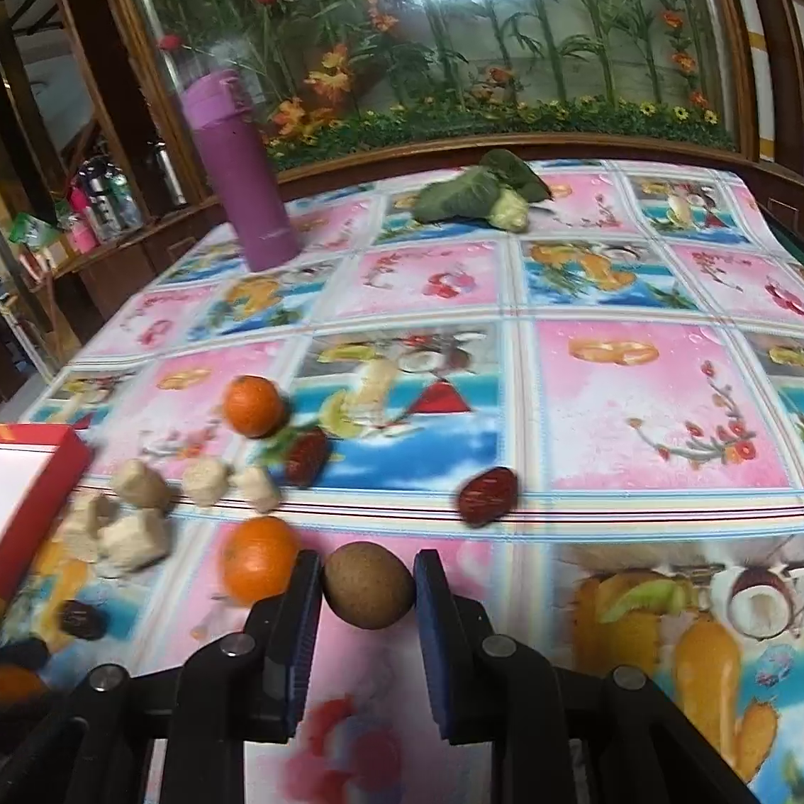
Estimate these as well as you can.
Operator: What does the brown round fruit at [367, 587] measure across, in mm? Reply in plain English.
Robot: In reality, the brown round fruit at [367, 587] is 26mm wide.
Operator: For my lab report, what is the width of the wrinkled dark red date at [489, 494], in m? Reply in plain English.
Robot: In reality, the wrinkled dark red date at [489, 494] is 0.017m wide.
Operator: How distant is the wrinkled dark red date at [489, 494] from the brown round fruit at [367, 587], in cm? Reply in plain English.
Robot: The actual distance between the brown round fruit at [367, 587] and the wrinkled dark red date at [489, 494] is close to 6.5cm.
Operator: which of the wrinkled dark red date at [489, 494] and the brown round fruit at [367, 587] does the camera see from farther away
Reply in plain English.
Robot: Measured from the camera, the farther of the wrinkled dark red date at [489, 494] and the brown round fruit at [367, 587] is the wrinkled dark red date.
